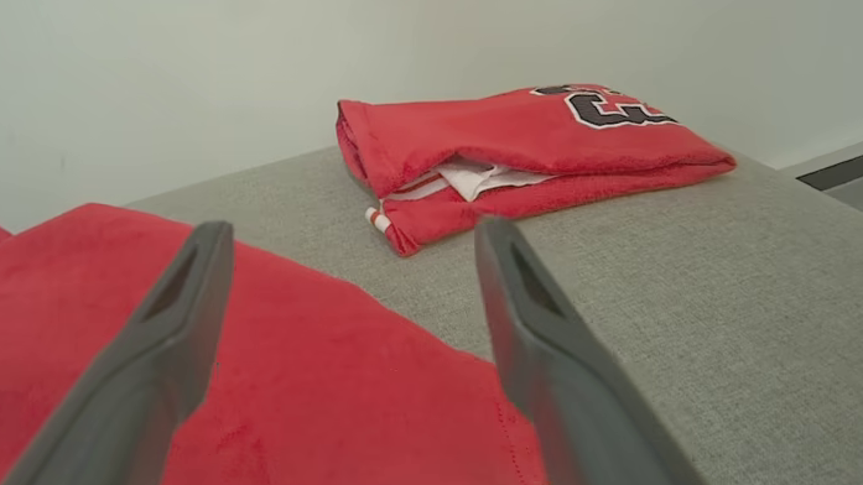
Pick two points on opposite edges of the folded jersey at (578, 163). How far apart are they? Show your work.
Actual size ~ 21.2 cm
Endpoints: (359, 179), (727, 153)
Apparent size = sqrt((727 - 359)**2 + (179 - 153)**2) = 369 px
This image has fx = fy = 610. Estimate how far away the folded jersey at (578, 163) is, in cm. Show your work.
Distance = focal length * actual size / apparent size = 610 * 21.2 / 369 = 35.0 cm
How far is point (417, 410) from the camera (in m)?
0.208
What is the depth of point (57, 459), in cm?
6.4
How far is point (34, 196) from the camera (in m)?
0.608
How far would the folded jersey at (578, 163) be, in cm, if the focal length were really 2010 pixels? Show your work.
Distance = focal length * actual size / apparent size = 2010 * 21.2 / 369 = 115.5 cm
